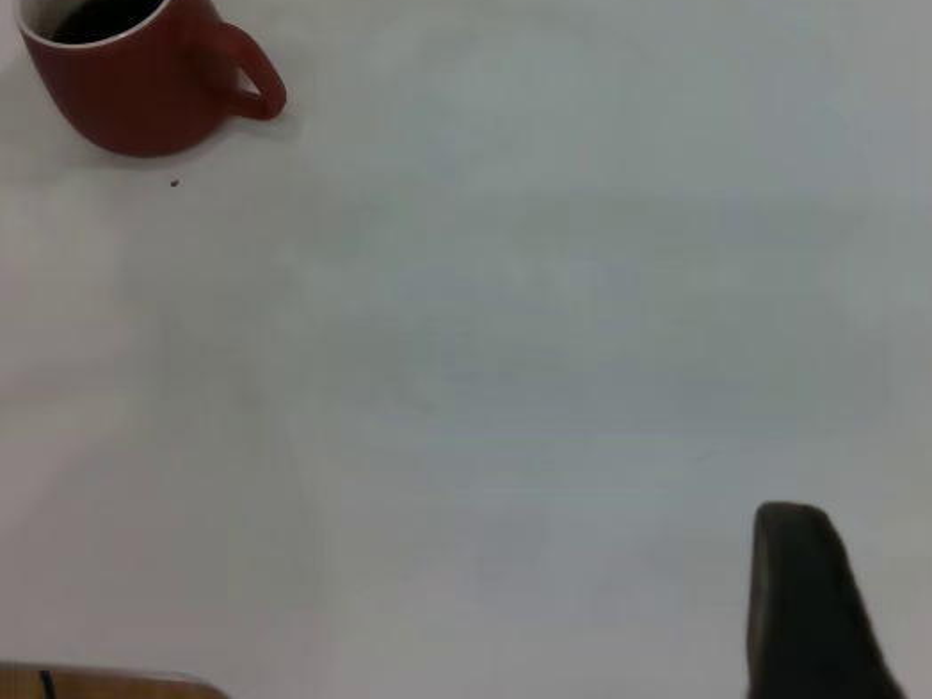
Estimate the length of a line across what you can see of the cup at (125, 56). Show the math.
Real size ≈ 9.3 cm
Opposite edges: (54, 99), (213, 4)
Size in the image = √((213 − 54)² + (99 − 4)²) = 185 px
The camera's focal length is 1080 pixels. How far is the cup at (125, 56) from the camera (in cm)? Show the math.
Depth = focal length × real size ÷ size in the image = 1080 × 9.3 ÷ 185 = 54.3 cm
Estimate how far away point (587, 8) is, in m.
0.629
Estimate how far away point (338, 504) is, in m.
0.485
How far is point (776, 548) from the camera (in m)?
0.110
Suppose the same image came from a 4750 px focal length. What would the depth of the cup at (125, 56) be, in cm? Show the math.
Depth = focal length × real size ÷ size in the image = 4750 × 9.3 ÷ 185 = 238.8 cm
